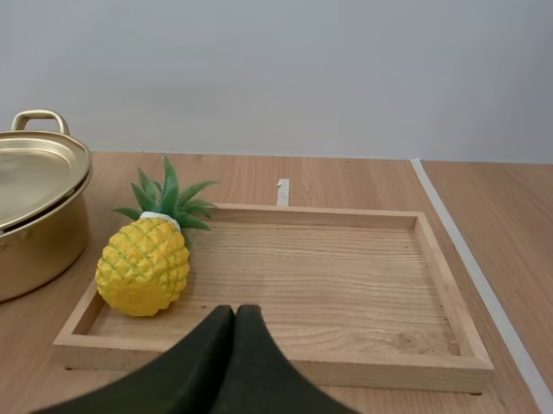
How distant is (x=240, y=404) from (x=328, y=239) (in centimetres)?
27.9

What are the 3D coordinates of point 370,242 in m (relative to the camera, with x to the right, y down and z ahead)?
(0.082, 0.032, 0.330)

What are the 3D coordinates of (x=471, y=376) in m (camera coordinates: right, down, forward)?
(0.115, 0.100, 0.216)

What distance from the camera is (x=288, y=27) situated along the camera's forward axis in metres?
0.401

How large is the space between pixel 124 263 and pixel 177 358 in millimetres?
168

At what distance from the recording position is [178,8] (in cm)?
39.5

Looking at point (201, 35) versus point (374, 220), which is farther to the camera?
point (201, 35)

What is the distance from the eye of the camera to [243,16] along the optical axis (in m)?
0.396

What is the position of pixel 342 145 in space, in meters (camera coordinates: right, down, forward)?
(0.084, -0.076, 0.476)

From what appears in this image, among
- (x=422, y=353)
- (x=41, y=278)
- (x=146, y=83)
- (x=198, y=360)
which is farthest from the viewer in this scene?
(x=146, y=83)

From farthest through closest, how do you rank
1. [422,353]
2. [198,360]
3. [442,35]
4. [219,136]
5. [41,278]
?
[219,136] → [442,35] → [41,278] → [422,353] → [198,360]

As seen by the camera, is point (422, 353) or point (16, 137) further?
point (16, 137)

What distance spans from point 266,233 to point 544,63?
358 millimetres

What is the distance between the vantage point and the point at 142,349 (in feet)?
0.733

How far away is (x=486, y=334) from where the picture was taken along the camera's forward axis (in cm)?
26.0

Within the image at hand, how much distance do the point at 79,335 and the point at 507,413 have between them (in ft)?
0.859

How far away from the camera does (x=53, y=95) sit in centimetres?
45.7

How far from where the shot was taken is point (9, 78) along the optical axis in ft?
1.468

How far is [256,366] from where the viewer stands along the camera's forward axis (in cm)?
7.6

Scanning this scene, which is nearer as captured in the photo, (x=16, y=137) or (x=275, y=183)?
(x=16, y=137)

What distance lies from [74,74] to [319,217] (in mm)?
334

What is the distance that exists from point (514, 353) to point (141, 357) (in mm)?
244

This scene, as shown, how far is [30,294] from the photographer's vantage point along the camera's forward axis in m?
0.291
